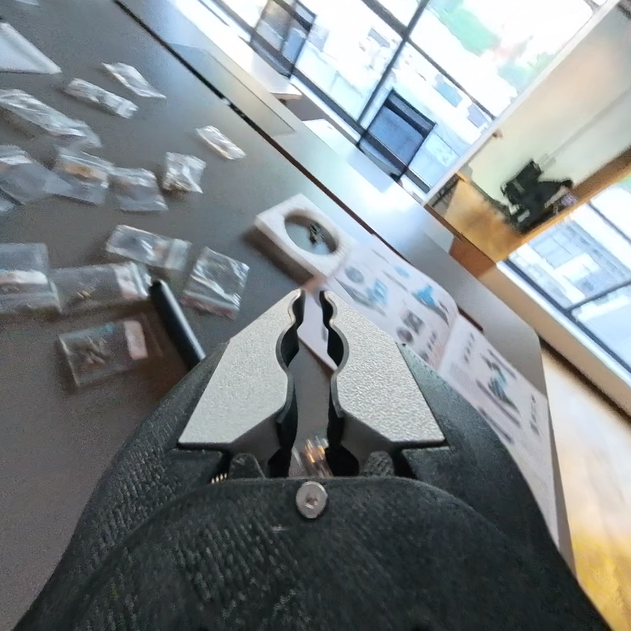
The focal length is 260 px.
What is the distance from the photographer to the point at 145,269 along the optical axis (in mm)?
242

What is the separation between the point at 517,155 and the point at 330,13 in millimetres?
2407

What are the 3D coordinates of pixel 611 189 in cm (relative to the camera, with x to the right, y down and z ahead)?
(268.7, -114.6, 240.1)

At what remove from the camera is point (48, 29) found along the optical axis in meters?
0.350

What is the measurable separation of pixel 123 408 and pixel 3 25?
482mm

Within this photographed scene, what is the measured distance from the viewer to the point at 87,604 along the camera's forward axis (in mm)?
39

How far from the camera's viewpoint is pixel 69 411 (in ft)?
0.555

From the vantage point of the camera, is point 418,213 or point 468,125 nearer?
point 418,213

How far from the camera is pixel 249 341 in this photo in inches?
3.80

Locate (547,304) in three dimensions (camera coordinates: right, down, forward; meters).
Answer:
(2.697, -0.124, 3.079)

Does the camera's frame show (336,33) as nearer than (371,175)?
No

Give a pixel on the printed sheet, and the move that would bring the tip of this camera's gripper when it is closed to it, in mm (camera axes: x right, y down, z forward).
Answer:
(427,321), offset (166, 22, 237)

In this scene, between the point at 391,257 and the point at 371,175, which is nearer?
the point at 391,257

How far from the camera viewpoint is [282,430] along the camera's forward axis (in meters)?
0.072

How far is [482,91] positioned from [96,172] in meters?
3.477

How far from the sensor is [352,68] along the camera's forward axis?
2.887 meters

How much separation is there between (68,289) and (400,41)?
3.687m

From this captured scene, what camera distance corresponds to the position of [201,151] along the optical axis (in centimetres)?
37.1
